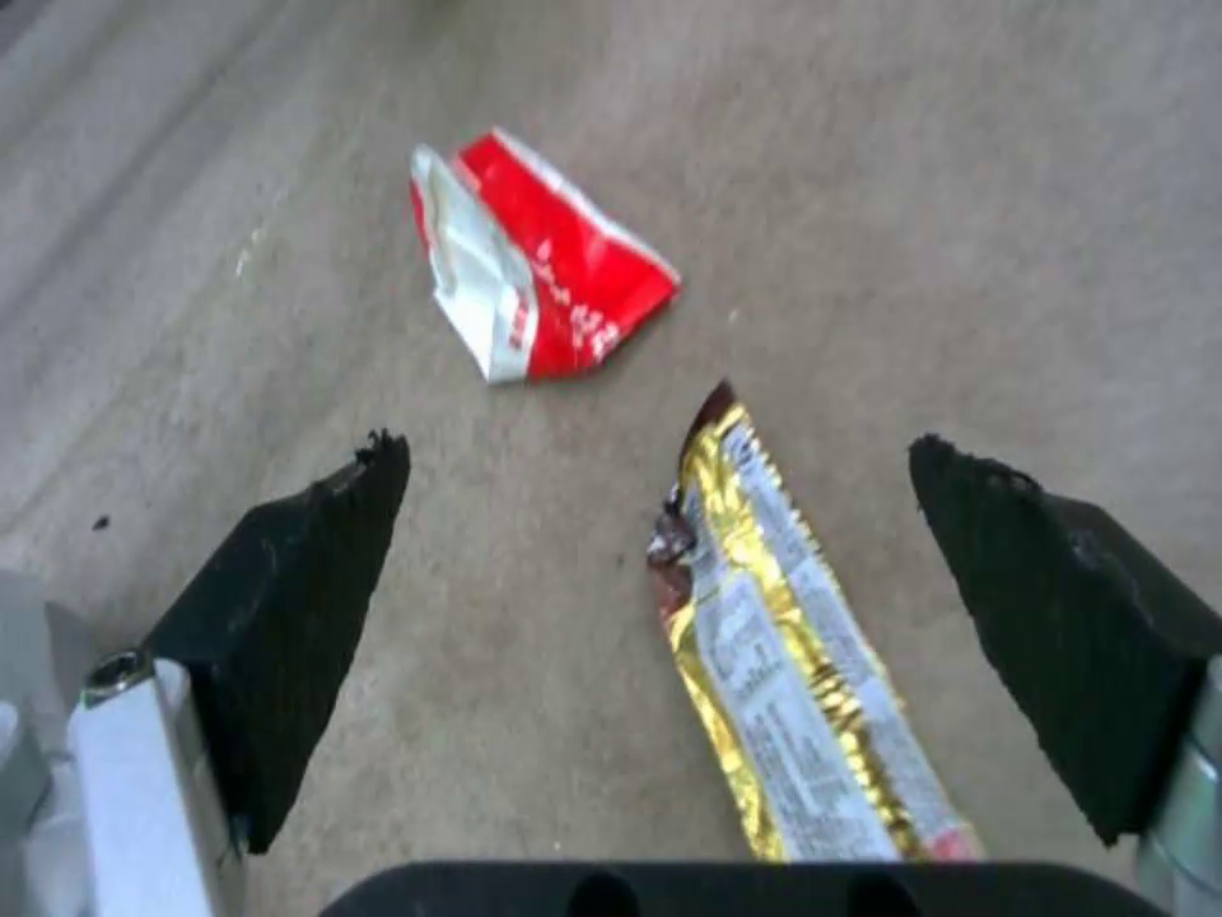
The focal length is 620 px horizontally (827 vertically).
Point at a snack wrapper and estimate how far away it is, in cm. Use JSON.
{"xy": [829, 774], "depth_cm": 22.7}
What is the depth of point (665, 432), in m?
0.305
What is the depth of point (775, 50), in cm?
35.8
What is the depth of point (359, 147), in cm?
43.9
